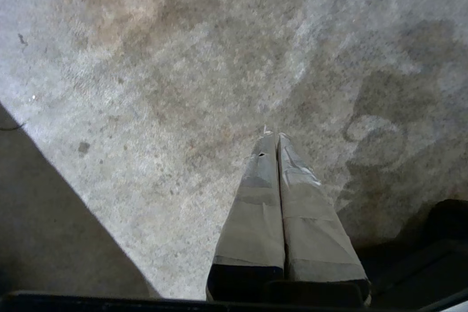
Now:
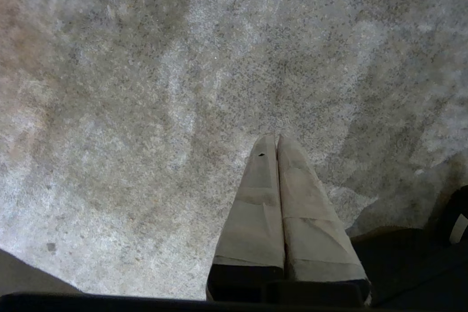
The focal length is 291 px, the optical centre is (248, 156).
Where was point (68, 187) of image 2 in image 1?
[142, 89]
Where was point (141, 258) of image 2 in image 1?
[176, 193]
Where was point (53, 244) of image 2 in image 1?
[87, 145]
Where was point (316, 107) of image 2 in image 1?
[416, 101]
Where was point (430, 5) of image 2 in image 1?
out of view
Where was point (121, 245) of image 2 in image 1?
[163, 171]
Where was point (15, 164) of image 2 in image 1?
[99, 43]
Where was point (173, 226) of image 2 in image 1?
[230, 168]
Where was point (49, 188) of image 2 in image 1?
[120, 82]
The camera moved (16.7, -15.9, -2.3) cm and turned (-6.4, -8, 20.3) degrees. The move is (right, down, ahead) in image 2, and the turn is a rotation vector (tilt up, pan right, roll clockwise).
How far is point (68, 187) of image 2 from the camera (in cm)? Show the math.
Match in image 1: (142, 89)
Lens distortion: small
With the camera's turn undone = (142, 89) rotated by (6.4, 8, -20.3) degrees = (162, 92)
Parallax in y = 92 − 187 = -95 px
Pixels from centre = 92 − 156 = -64 px
Depth = (focal length × move down − pixels from centre × move ahead) / parallax = (291 × (-15.9) − (-64) × (-2.3)) / (-95) = (-4626.9 − 147.2) / (-95) = -4774.1 / (-95) = 50.3 cm
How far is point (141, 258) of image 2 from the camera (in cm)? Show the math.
Match in image 1: (176, 193)
Lens distortion: small
With the camera's turn undone = (176, 193) rotated by (6.4, 8, -20.3) degrees = (229, 175)
Parallax in x = 229 − 141 = 88 px
Pixels from centre = 229 − 248 = -19 px
Depth = (focal length × move right − pixels from centre × move ahead) / parallax = (291 × 16.7 − (-19) × (-2.3)) / 88 = (4859.7 − 43.7) / 88 = 4816 / 88 = 54.7 cm
